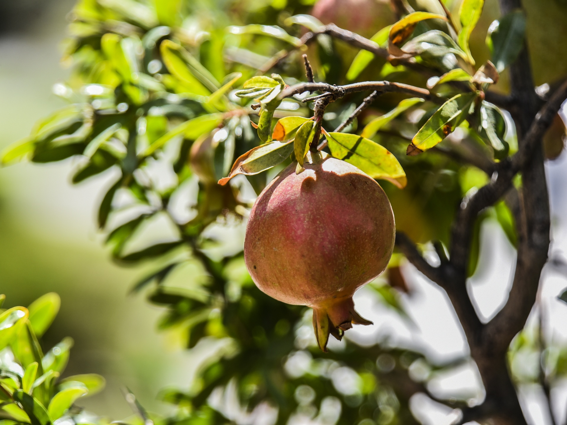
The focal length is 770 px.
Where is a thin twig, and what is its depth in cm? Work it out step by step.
Position in the image: (361, 88)
Endpoints: (283, 90), (446, 99)
Span in pixels = sqrt((446 - 283)**2 + (99 - 90)**2) = 163 px
True span ~ 8.3 cm
Distance = focal length * true span / span in pixels = 770 * 8.3 / 163 = 39.2 cm
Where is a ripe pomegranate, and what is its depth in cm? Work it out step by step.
Position in the image: (319, 240)
Endpoints: (319, 346), (327, 157)
Span in pixels = sqrt((327 - 319)**2 + (346 - 157)**2) = 189 px
True span ~ 9.4 cm
Distance = focal length * true span / span in pixels = 770 * 9.4 / 189 = 38.3 cm
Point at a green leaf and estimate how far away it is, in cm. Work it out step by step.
Position in the image: (367, 157)
Endpoints: (325, 135), (407, 180)
Span in pixels = sqrt((407 - 325)**2 + (180 - 135)**2) = 94 px
True span ~ 5.1 cm
Distance = focal length * true span / span in pixels = 770 * 5.1 / 94 = 41.8 cm
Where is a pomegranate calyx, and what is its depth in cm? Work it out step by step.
Position in the image: (335, 320)
Endpoints: (315, 333), (354, 308)
Span in pixels = sqrt((354 - 315)**2 + (333 - 308)**2) = 46 px
True span ~ 2.4 cm
Distance = focal length * true span / span in pixels = 770 * 2.4 / 46 = 40.2 cm
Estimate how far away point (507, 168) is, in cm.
49.7
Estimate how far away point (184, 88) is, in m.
0.580
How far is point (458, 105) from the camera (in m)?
0.426
